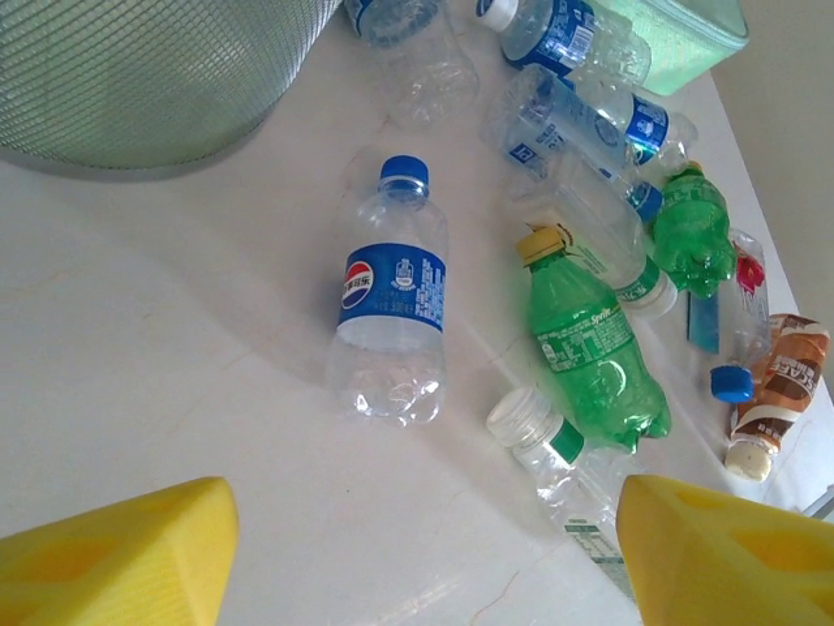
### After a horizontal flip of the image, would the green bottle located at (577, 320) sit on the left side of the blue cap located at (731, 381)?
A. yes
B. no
B

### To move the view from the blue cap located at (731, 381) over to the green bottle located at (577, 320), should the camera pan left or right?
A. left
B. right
A

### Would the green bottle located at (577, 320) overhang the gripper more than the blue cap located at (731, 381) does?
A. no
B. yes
B

